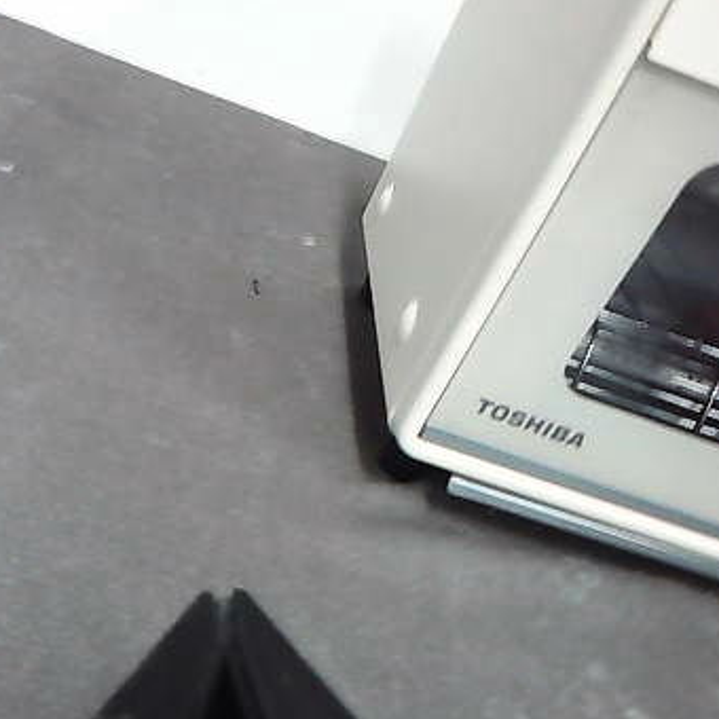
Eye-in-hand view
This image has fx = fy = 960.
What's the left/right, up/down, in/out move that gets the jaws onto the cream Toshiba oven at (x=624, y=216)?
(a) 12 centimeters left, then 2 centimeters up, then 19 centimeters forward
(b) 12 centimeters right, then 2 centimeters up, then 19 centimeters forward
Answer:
(b)
